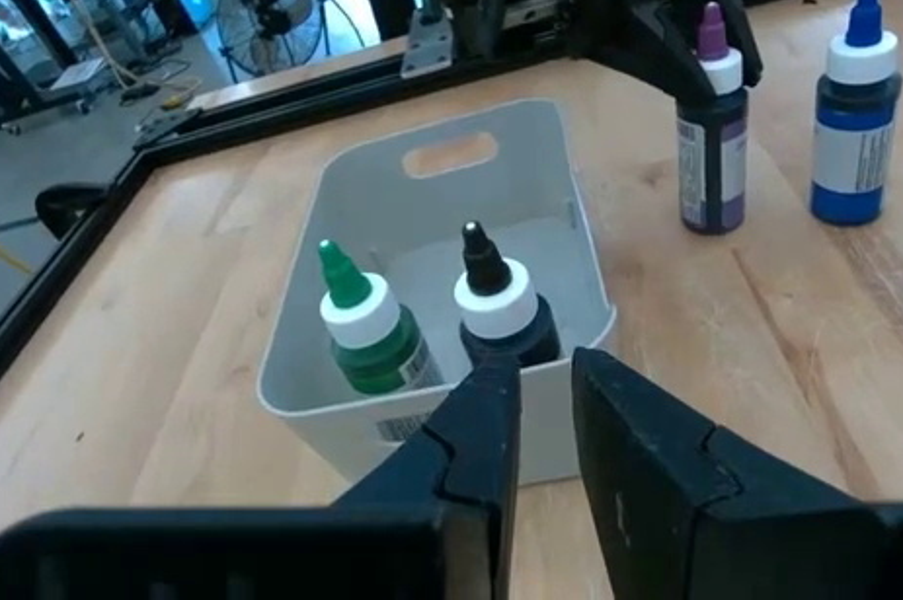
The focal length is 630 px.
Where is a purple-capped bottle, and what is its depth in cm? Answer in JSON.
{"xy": [712, 123], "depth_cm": 30.9}
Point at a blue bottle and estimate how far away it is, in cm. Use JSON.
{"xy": [859, 84], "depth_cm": 27.8}
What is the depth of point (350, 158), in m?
0.362
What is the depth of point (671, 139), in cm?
43.0
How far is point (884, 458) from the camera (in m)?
0.233
